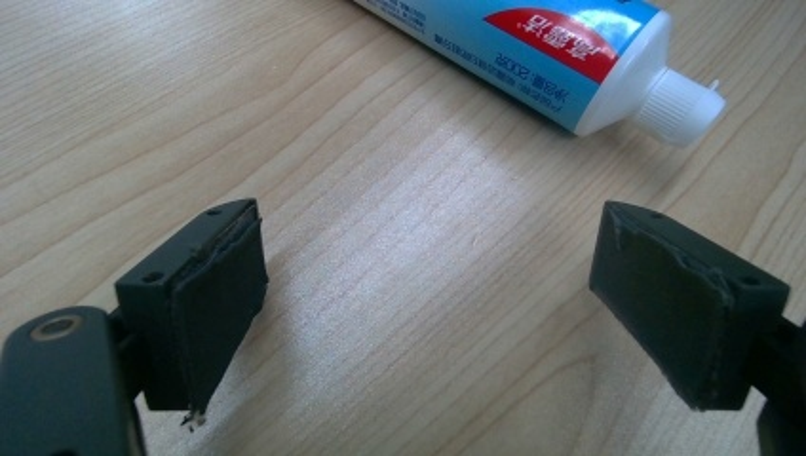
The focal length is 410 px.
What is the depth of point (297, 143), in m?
0.13
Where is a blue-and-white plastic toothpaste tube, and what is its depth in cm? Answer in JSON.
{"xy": [569, 52], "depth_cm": 10.9}
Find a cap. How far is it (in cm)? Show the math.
Location: (679, 113)
Endpoints: (651, 87), (708, 128)
Size in pixels = √((708 − 651)² + (128 − 87)²) = 70 px
Physical size ≈ 1.8 cm
Depth = focal length × physical size / size in pixels = 410 × 1.8 / 70 = 10.5 cm
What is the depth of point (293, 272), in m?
0.11
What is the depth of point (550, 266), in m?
0.11
